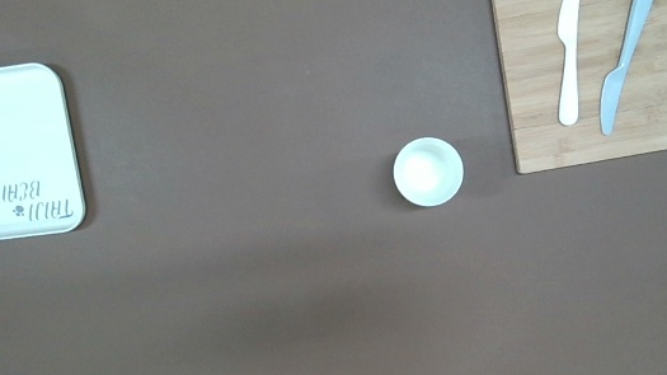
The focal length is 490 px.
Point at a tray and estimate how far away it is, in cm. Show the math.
Position in the image: (20, 153)
Endpoints: (27, 64), (27, 235)
Span in pixels = 235 - 64 = 171 px
Real span ≈ 22.4 cm
Depth = focal length · real span / span in pixels = 490 · 22.4 / 171 = 64.2 cm
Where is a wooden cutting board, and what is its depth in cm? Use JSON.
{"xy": [656, 115], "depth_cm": 59.0}
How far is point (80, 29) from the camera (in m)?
0.624
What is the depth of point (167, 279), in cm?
65.7
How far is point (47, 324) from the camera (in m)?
0.673
